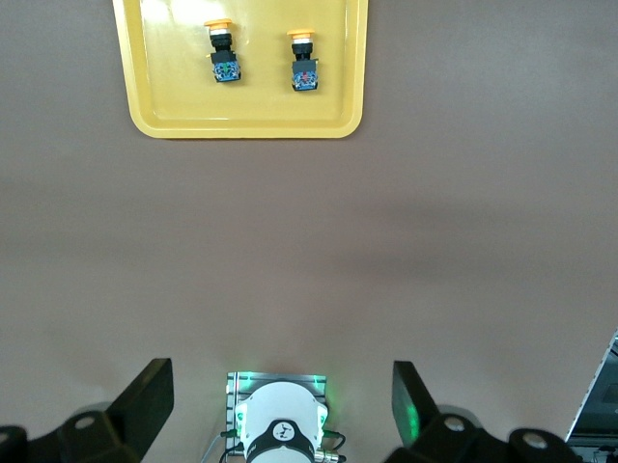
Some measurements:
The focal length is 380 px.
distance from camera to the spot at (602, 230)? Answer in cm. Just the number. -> 66.3
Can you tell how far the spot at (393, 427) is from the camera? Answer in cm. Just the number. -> 80.4
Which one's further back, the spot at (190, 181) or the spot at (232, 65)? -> spot at (190, 181)
